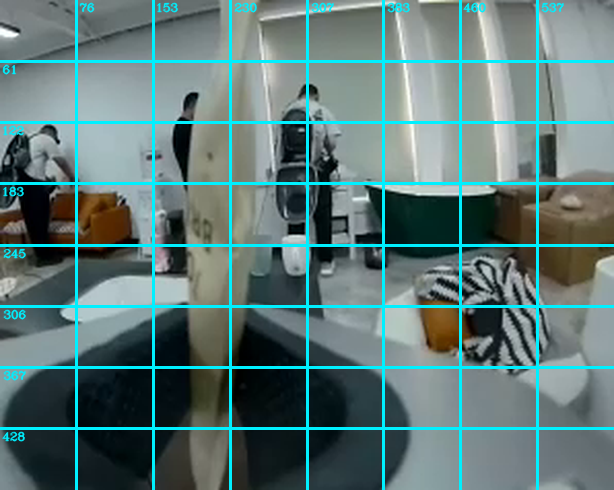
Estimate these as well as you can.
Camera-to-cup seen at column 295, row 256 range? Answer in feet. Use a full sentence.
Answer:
In camera coordinates, the cup seen at column 295, row 256 has a depth of 2.8 ft.
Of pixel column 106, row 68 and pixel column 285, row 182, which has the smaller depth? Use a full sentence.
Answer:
For pixel column 106, row 68 versus pixel column 285, row 182, closer to the camera is pixel column 285, row 182.
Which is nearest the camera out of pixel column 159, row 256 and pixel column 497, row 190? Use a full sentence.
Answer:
Measured from the camera, the closer of pixel column 159, row 256 and pixel column 497, row 190 is pixel column 159, row 256.
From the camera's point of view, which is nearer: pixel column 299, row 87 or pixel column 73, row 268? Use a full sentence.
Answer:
Weighing pixel column 299, row 87 against pixel column 73, row 268 for camera distance, the nearer is pixel column 73, row 268.
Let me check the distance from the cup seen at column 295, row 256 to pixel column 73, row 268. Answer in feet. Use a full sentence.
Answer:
The distance from the cup seen at column 295, row 256 to pixel column 73, row 268 is 2.4 ft.
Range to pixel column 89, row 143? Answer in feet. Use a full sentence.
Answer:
The depth of pixel column 89, row 143 is 10.3 ft.
